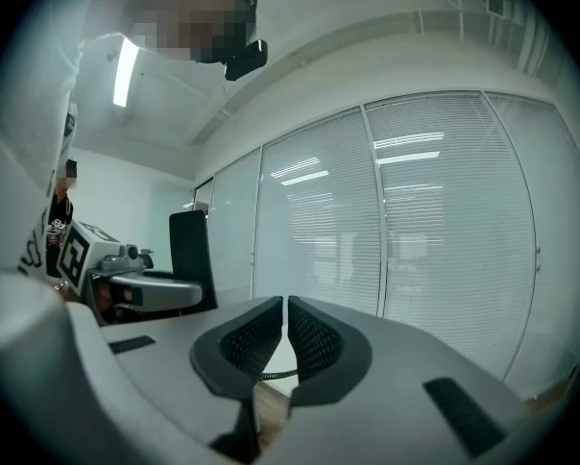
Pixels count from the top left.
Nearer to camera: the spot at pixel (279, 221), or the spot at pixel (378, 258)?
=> spot at pixel (378, 258)
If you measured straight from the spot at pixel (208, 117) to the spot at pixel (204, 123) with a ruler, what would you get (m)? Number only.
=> 0.201
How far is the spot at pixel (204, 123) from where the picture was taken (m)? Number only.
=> 2.026
